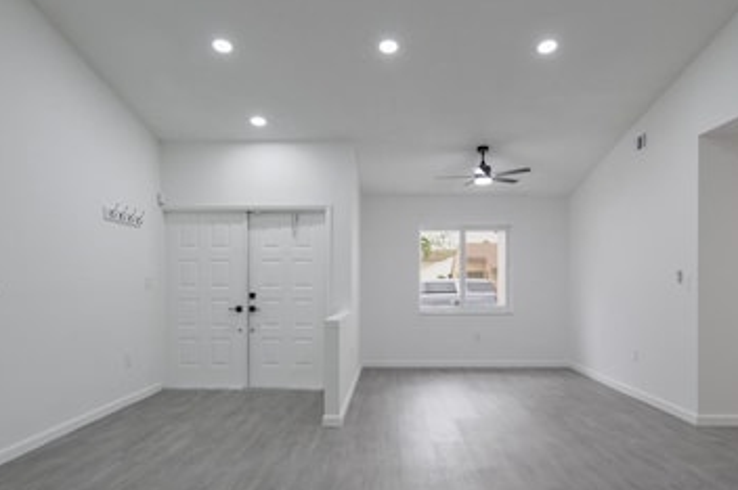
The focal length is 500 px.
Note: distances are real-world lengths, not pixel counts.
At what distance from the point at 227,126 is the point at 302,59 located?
5.19 feet

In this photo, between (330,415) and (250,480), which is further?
(330,415)

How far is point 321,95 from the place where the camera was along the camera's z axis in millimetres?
5298

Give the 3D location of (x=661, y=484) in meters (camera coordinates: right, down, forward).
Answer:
(1.81, 1.49, 2.87)

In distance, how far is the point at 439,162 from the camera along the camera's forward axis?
6.86m

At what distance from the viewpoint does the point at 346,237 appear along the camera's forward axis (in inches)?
236

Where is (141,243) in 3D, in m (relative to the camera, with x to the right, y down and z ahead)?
(-2.52, 0.03, 5.77)

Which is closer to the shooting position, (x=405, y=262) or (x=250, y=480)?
(x=250, y=480)

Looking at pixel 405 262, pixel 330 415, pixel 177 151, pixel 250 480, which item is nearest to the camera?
pixel 250 480

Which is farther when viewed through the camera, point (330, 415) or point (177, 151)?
point (177, 151)

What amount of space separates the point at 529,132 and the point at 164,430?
4979 mm

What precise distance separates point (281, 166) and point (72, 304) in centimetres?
274

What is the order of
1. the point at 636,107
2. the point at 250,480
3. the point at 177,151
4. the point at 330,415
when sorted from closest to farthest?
1. the point at 250,480
2. the point at 330,415
3. the point at 636,107
4. the point at 177,151

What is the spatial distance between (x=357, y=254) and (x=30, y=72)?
4.01 metres

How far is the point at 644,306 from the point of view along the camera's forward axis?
5237mm

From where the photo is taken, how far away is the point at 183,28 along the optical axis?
4.50 m

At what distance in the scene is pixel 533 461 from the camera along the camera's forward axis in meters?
3.35

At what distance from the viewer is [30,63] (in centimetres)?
421

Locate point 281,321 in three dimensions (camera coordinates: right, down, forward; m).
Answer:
(-1.06, 0.99, 6.22)

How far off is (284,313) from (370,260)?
7.27ft

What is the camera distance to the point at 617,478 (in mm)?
2996

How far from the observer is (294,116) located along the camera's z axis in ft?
18.7

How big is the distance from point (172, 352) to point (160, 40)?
3.50 metres
